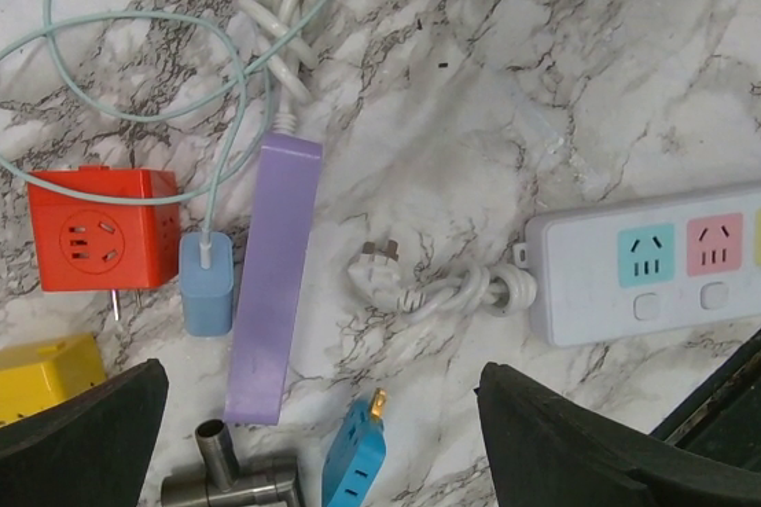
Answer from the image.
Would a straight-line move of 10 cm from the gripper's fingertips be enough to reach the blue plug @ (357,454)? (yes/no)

no

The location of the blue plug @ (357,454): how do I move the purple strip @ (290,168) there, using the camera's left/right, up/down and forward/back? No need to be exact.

right by 3 cm, down by 15 cm and forward by 2 cm

